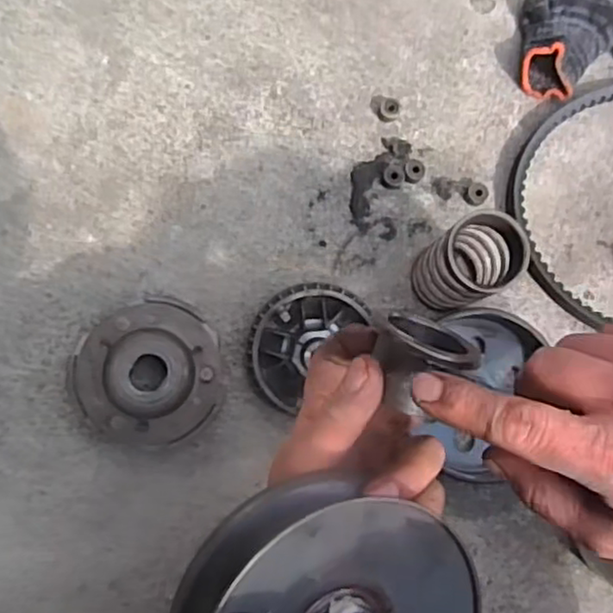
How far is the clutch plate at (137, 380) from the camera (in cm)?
52.3
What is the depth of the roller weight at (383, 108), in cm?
58.2
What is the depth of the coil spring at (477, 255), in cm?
52.9
